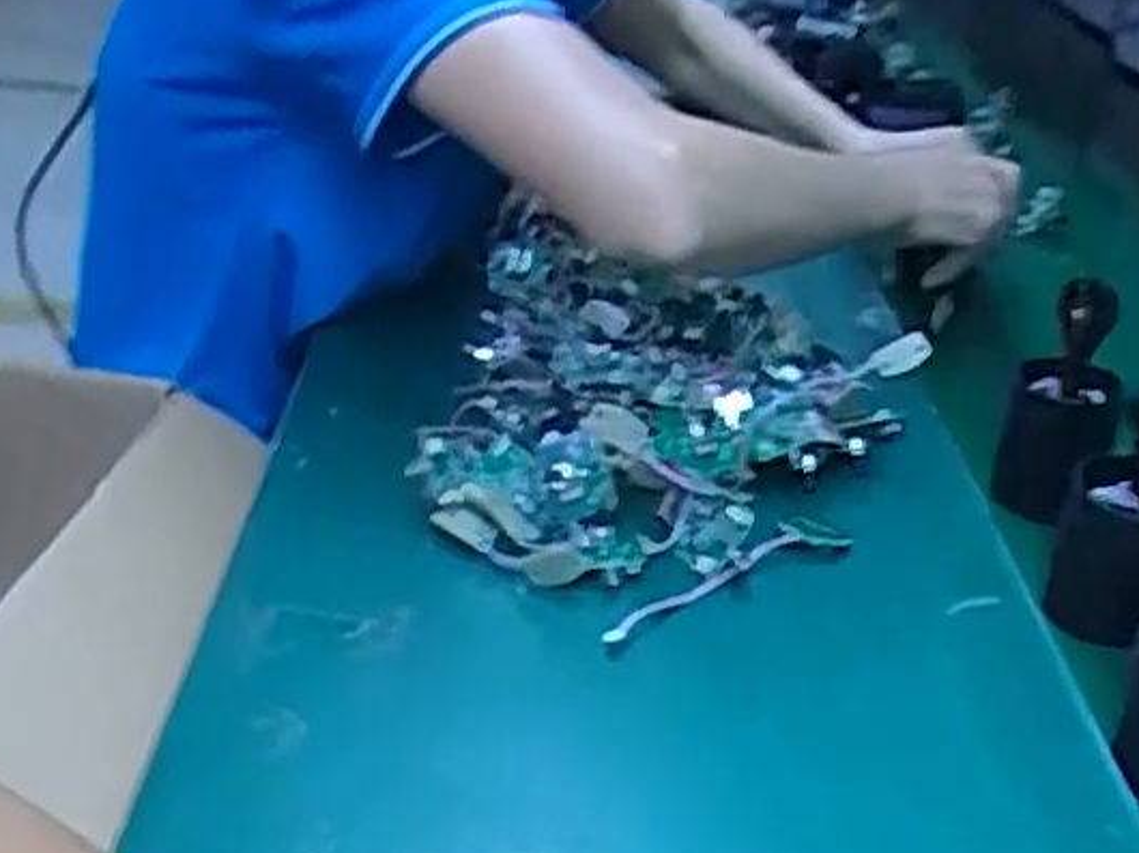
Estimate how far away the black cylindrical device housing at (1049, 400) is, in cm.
67.9
